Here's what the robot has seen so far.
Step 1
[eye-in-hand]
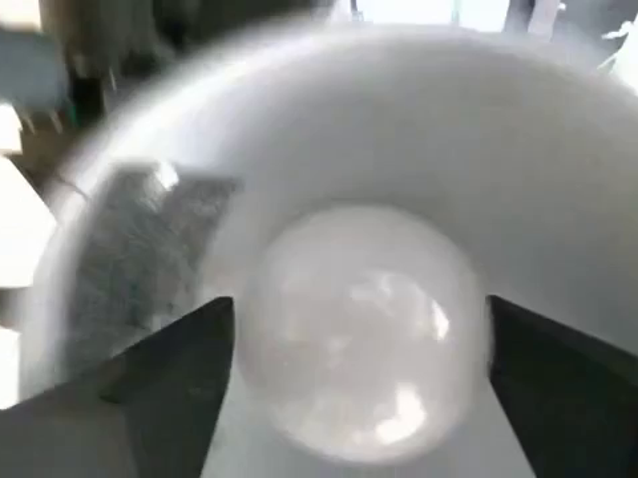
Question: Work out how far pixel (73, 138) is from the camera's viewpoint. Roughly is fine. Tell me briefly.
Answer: Looks like 124 mm.

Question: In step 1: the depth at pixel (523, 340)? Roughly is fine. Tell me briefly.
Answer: Roughly 85 mm.

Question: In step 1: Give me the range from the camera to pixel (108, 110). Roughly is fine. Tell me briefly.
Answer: 124 mm or so.

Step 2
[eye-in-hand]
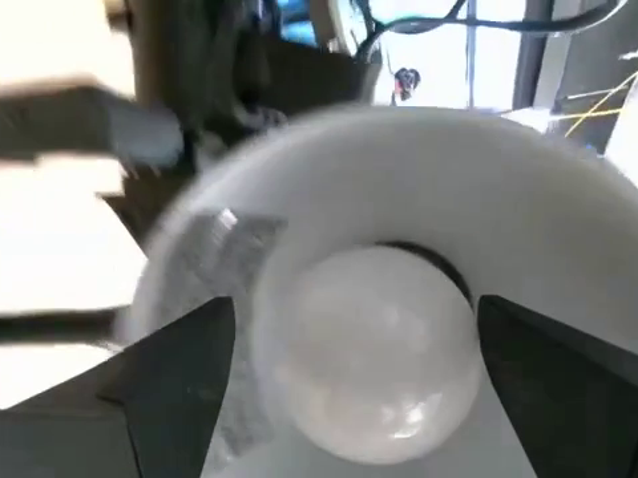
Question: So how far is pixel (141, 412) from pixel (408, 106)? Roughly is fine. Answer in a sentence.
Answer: It comes to 79 mm.

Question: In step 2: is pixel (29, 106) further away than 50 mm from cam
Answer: yes

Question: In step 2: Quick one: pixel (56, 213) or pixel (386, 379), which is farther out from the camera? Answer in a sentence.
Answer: I think pixel (56, 213).

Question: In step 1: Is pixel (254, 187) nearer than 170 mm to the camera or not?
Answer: yes

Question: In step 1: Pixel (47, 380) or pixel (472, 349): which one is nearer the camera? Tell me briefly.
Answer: Pixel (47, 380).

